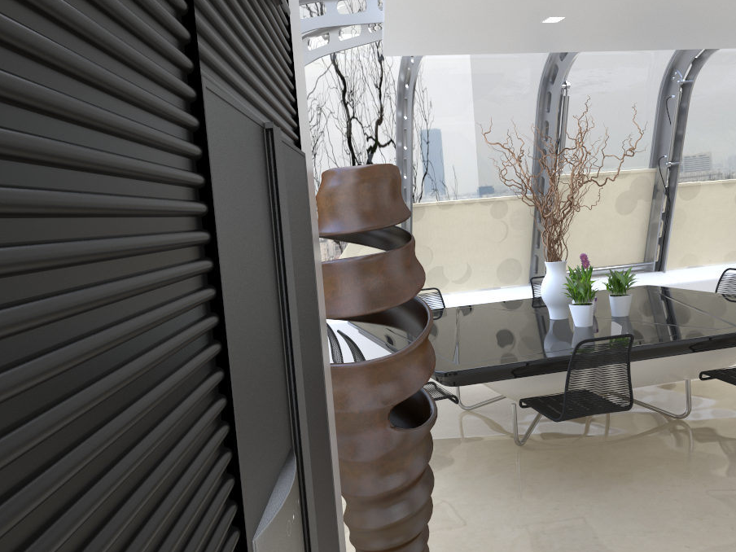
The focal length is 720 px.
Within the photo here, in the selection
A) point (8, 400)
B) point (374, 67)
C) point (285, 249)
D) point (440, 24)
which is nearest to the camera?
point (8, 400)

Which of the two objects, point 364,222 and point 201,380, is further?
point 364,222

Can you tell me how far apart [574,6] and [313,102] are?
2.91 meters

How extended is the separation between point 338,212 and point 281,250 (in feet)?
4.84

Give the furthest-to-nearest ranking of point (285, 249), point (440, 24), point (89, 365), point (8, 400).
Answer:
point (440, 24) → point (285, 249) → point (89, 365) → point (8, 400)

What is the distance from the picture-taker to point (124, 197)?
0.55 m

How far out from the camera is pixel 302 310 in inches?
60.0

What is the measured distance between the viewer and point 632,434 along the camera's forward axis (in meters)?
4.93

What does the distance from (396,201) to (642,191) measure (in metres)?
6.19

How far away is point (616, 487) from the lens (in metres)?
4.06

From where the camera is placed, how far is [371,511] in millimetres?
2798

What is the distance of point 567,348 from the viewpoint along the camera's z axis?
14.1ft

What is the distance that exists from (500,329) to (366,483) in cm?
258

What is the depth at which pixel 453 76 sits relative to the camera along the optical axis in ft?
23.4

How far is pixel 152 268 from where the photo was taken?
2.03ft

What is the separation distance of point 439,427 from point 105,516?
5130mm

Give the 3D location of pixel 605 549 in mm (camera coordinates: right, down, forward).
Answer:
(1107, 1278, 3343)

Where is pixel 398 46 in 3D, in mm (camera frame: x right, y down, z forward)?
(233, -1747, 5502)

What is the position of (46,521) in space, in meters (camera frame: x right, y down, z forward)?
(-0.18, 0.14, 0.40)

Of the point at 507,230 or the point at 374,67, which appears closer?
the point at 374,67

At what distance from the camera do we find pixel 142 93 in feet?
1.97

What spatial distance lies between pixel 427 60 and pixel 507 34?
1.63 meters

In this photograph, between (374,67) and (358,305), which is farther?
(374,67)
